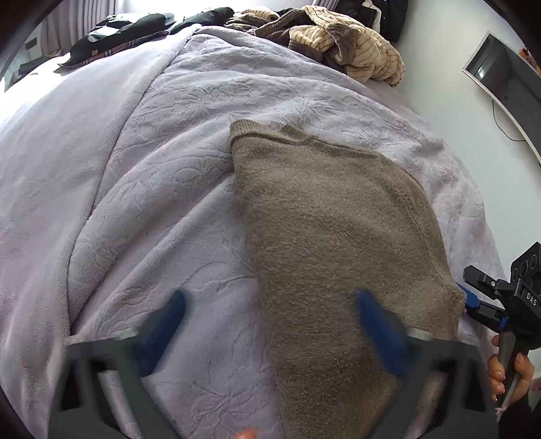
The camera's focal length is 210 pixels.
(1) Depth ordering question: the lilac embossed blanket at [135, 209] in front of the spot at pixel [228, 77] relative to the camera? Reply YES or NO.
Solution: YES
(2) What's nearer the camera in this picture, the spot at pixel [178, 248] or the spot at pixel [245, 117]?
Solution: the spot at pixel [178, 248]
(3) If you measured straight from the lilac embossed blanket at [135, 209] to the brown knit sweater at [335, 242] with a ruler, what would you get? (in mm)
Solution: 150mm
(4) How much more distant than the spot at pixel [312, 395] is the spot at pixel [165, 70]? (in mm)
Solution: 179mm
